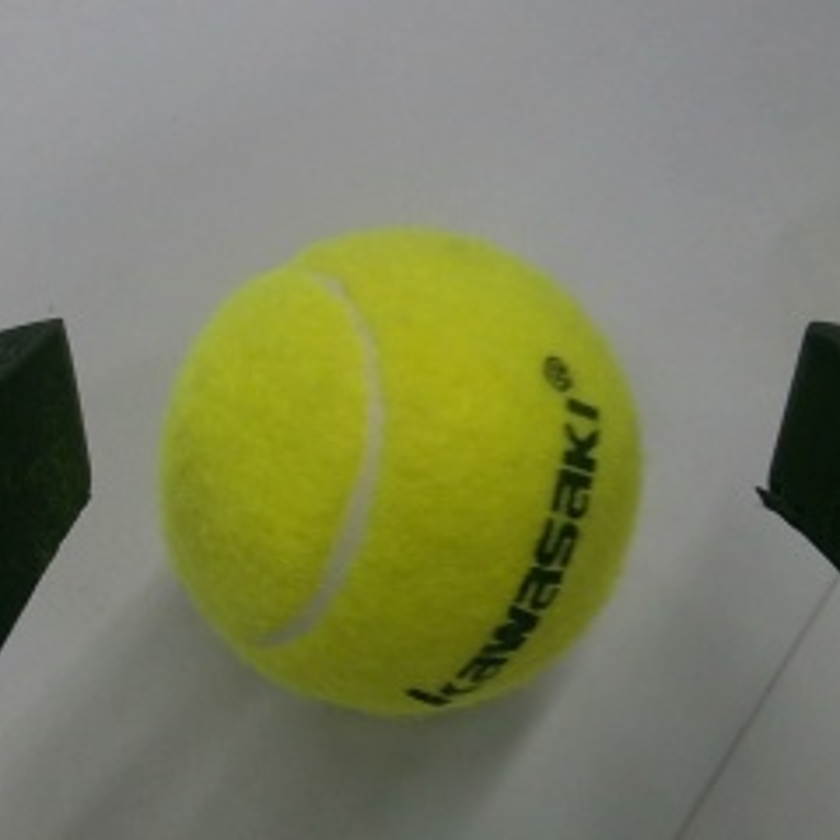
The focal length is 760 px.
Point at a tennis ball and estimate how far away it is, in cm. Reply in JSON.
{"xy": [400, 456], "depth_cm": 7.8}
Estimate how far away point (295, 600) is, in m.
0.08
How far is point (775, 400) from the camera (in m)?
0.16
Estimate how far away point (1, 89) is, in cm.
17.2
